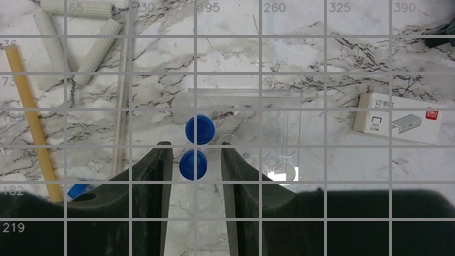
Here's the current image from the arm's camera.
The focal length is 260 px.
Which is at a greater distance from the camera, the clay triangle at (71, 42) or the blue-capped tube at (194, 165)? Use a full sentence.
Of the two, the clay triangle at (71, 42) and the blue-capped tube at (194, 165), the farther is the clay triangle.

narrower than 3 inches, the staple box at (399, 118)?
Yes.

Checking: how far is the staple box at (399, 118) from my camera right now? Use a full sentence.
Seen from the camera, the staple box at (399, 118) lies at a depth of 7.3 inches.

